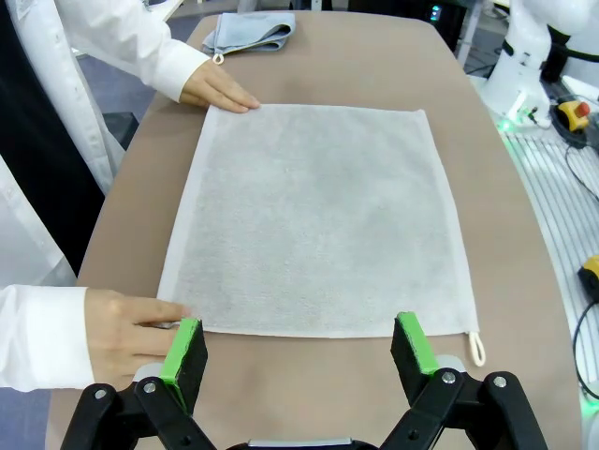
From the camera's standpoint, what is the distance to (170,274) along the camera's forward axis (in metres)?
0.353

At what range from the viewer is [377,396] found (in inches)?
11.25

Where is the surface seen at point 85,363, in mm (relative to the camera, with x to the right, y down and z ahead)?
(-178, 110, 229)

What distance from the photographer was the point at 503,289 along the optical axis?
341 millimetres

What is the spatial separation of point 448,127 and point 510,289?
27.8 cm

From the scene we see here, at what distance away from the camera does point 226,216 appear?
39.4cm

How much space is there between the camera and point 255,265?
35.9 cm

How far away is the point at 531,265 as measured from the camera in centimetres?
35.7

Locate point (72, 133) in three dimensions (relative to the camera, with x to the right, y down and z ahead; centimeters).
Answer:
(-30.7, -13.2, 37.6)

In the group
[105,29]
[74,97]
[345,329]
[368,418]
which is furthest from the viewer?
[105,29]

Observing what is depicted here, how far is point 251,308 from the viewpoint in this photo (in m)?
0.334

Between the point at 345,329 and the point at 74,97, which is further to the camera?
the point at 74,97

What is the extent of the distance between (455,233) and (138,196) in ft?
1.332

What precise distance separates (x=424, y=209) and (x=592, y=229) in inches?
20.74

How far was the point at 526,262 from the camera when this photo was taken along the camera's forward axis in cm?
35.9

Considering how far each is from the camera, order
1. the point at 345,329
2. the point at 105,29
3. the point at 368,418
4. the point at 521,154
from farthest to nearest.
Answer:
the point at 521,154 → the point at 105,29 → the point at 345,329 → the point at 368,418

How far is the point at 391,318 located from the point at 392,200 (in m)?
0.152

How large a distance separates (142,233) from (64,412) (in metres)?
0.232

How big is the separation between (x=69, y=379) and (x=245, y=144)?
14.27 inches

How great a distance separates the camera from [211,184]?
42.1cm

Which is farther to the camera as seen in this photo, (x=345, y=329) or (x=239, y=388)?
(x=345, y=329)

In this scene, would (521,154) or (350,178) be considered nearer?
(350,178)

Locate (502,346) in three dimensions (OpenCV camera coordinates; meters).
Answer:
(0.218, 0.124, 0.305)
